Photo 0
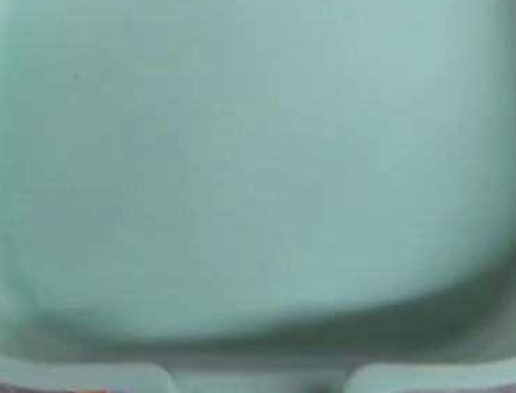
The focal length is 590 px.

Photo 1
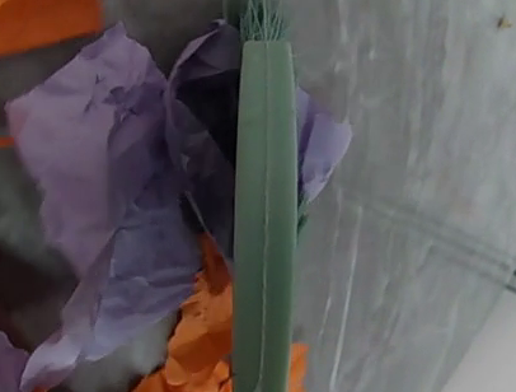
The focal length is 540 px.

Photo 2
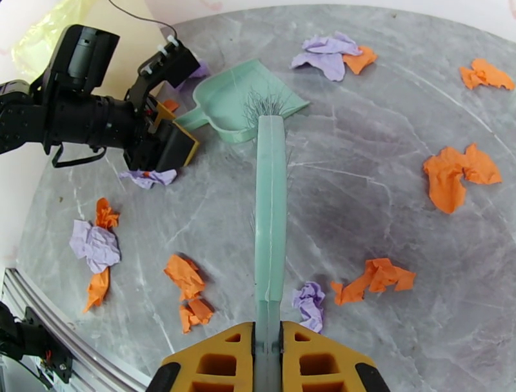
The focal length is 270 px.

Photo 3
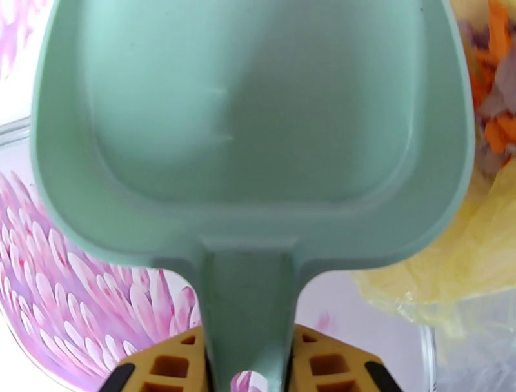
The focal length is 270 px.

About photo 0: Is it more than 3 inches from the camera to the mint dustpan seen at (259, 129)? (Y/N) Y
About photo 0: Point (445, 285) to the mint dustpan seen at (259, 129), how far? About 1.9 inches
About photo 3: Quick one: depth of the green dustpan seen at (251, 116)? About 3.4 inches
